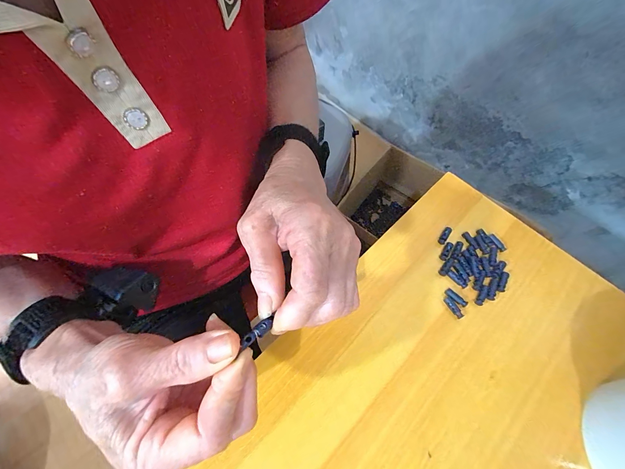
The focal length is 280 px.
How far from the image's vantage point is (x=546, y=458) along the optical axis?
9.83 inches

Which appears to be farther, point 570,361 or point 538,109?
point 538,109

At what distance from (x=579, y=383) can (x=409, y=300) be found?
174mm

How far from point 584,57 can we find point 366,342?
0.769 metres

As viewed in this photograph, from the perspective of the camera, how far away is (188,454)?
139mm

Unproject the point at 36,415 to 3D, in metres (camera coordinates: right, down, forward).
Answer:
(-0.642, 0.422, 0.662)

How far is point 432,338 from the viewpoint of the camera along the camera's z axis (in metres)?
0.289

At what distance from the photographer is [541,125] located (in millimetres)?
721

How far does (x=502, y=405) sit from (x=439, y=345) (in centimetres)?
7.2

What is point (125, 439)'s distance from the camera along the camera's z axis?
14.4cm

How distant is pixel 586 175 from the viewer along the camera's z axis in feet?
2.331

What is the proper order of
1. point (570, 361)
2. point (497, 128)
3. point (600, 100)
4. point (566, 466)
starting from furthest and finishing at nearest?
point (497, 128) → point (600, 100) → point (570, 361) → point (566, 466)

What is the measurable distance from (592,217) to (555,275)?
634 mm

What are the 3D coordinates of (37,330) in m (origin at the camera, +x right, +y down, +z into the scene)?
(-0.189, 0.067, 0.196)

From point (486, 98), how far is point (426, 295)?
73.0cm

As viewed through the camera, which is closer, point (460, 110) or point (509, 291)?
point (509, 291)

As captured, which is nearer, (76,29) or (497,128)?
(76,29)

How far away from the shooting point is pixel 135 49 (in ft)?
0.517

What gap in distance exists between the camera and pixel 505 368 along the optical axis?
0.915ft

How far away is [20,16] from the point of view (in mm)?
114

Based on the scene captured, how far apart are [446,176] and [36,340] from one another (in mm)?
442

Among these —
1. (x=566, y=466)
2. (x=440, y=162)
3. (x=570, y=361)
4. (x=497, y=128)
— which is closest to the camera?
(x=566, y=466)

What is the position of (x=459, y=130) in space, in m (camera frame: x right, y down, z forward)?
(0.448, -0.318, 0.867)
